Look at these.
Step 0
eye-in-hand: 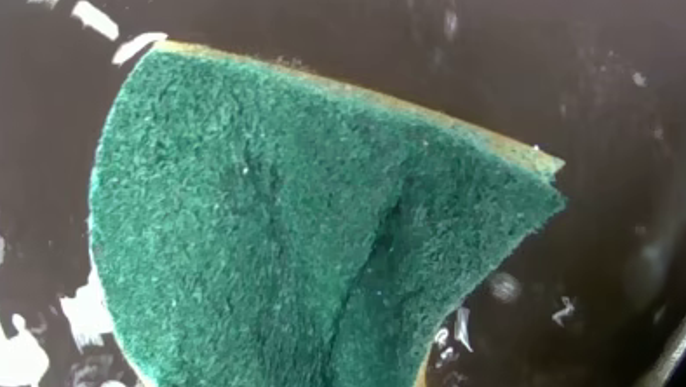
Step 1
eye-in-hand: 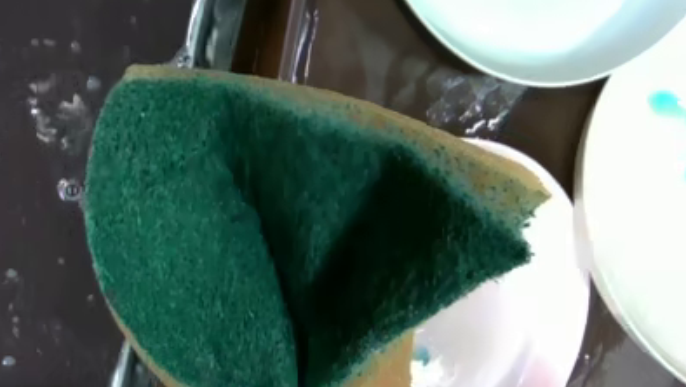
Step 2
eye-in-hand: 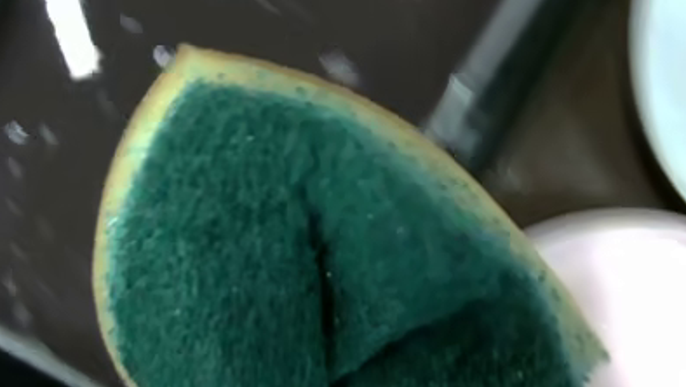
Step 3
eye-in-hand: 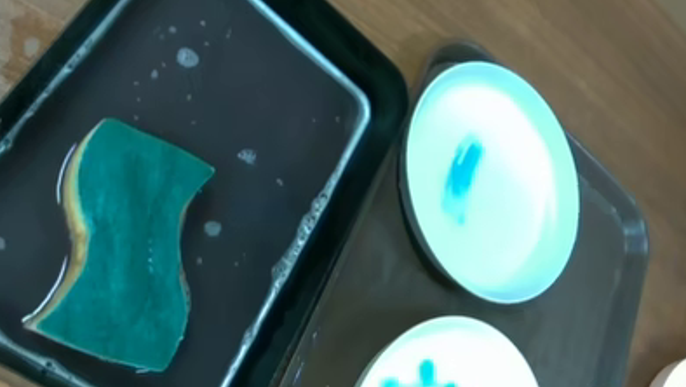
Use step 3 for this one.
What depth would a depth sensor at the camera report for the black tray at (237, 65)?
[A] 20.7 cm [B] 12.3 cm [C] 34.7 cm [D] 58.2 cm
C
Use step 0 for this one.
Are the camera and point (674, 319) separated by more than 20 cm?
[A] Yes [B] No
B
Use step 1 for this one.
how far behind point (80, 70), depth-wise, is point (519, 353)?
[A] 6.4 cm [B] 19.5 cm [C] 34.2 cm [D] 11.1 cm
D
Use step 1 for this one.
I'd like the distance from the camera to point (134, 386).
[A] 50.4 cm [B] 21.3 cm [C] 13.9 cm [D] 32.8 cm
B
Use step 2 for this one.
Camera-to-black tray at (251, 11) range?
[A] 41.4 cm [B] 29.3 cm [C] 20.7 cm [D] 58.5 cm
C
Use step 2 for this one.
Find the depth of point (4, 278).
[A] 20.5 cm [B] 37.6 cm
A
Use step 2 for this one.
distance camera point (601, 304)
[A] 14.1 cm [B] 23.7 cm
B
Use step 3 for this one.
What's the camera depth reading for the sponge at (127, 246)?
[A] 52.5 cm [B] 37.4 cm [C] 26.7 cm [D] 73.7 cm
C
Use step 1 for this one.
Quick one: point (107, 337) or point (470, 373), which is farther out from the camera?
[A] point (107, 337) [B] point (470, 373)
B
